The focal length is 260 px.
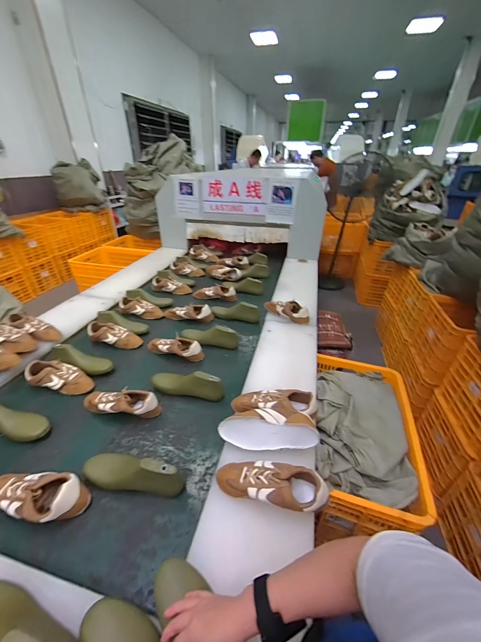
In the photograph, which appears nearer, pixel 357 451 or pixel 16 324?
pixel 357 451

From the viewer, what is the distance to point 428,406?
153.2 centimetres

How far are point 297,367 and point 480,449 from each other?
2.873ft

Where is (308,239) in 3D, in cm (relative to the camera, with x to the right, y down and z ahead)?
(50.1, -59.7, 191.7)

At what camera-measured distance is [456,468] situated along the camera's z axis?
4.029 ft

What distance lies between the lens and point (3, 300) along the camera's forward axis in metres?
1.391

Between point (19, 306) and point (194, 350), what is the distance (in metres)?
1.054

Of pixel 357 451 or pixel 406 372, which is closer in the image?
pixel 357 451

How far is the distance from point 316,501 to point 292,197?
1789 millimetres

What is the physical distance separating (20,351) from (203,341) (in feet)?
2.263

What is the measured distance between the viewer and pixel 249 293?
5.205 feet

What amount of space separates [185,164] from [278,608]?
294.0 centimetres

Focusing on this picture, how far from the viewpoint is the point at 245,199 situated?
1.914 meters

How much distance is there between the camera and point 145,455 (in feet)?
2.445

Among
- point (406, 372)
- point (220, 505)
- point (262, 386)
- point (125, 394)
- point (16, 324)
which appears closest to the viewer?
point (220, 505)

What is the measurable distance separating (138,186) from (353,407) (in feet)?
7.679

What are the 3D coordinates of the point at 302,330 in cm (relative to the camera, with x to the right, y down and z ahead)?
(27.8, 4.2, 118.1)

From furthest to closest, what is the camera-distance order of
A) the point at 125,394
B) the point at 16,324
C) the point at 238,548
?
the point at 16,324
the point at 125,394
the point at 238,548

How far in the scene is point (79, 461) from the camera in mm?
724

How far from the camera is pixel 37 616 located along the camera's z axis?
1.444 ft

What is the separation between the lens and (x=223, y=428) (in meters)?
0.709

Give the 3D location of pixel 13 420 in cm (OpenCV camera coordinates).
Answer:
(-67.5, 29.5, 77.6)

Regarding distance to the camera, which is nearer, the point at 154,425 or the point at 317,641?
the point at 317,641
